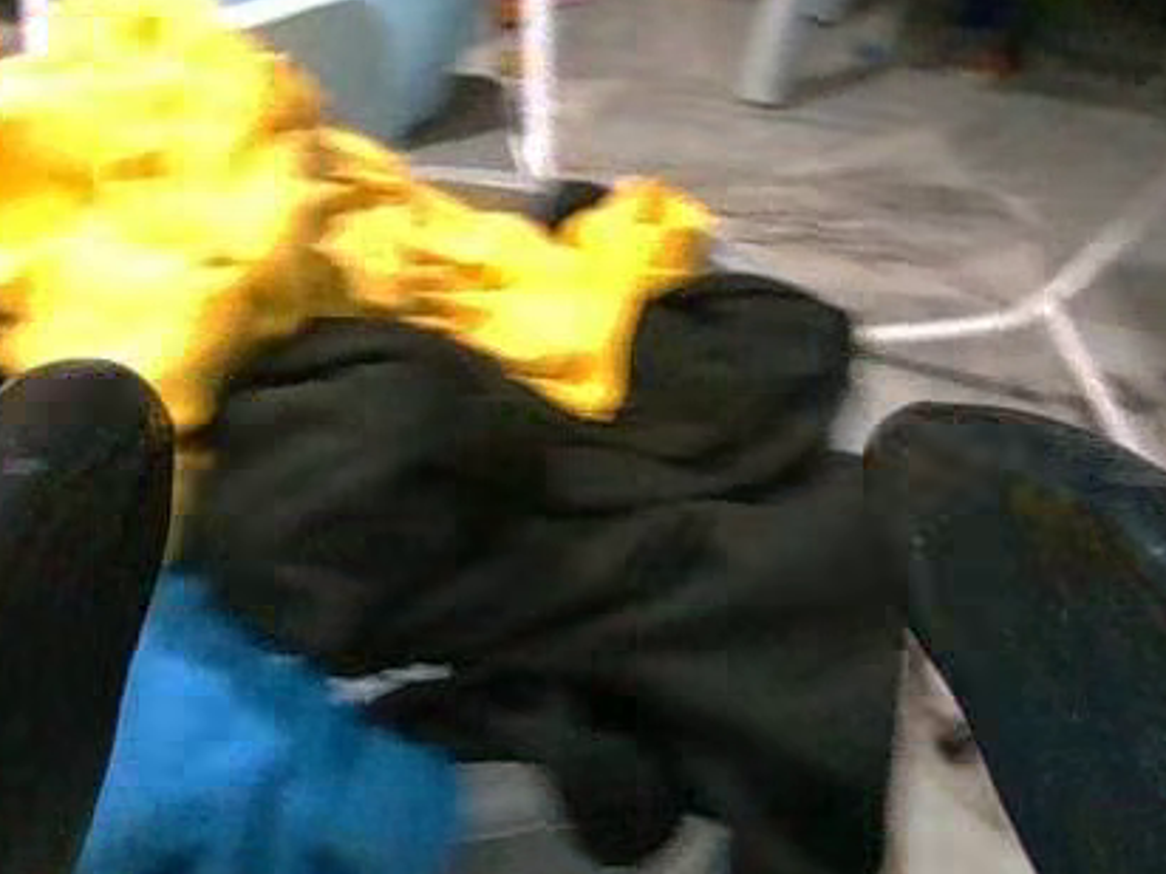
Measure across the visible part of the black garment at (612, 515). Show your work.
Actual size ≈ 19.8 cm
Opposite edges: (321, 325), (892, 698)
Apparent size = √((892 − 321)² + (698 − 325)²) = 682 px
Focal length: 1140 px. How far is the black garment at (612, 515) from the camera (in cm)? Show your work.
Distance = focal length × actual size / apparent size = 1140 × 19.8 / 682 = 33.1 cm
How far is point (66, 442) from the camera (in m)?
0.080
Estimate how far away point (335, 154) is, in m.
0.503
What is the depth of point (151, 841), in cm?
28.8
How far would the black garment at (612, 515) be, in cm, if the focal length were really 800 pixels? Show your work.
Distance = focal length × actual size / apparent size = 800 × 19.8 / 682 = 23.2 cm
